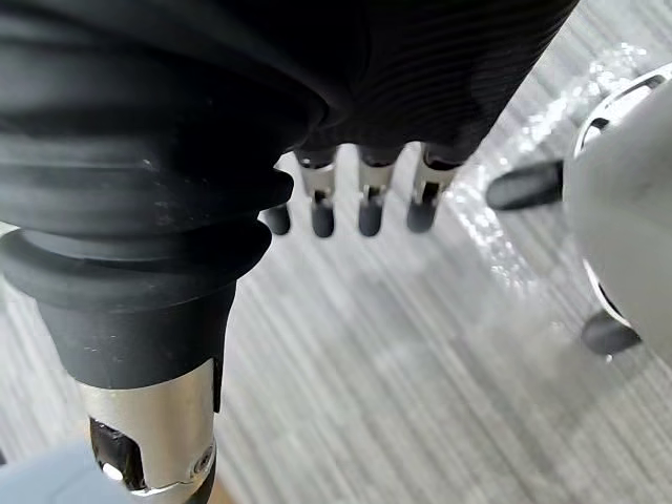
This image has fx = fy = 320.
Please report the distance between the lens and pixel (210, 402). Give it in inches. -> Somewhere near 3.5 inches.
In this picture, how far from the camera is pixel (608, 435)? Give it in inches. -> It's roughly 19.2 inches from the lens.
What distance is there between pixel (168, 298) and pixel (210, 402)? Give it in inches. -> approx 1.9 inches
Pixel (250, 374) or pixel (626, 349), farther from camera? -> Pixel (250, 374) is deeper.
